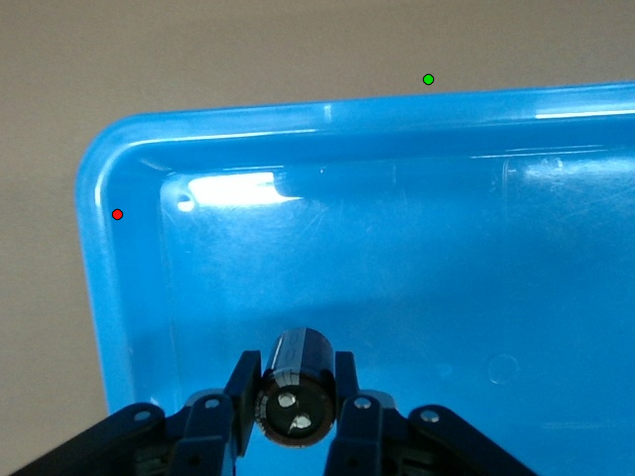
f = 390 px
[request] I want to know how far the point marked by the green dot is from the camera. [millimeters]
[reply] About 176 mm.
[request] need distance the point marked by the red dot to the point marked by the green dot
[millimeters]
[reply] About 152 mm.
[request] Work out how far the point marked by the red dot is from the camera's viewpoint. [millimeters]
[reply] About 168 mm.
